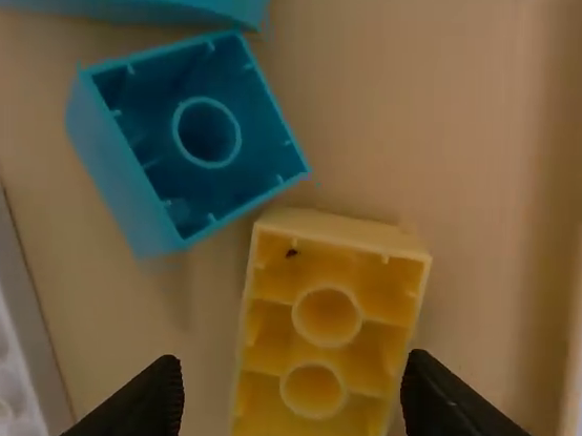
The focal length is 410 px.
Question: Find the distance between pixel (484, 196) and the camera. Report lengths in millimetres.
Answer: 89

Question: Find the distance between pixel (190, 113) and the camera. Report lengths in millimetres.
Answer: 77

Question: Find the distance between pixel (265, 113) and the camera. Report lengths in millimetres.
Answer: 79

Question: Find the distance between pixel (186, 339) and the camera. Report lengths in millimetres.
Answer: 108

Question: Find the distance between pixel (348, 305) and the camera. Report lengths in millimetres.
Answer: 80

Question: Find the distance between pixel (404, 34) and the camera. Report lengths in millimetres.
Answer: 83

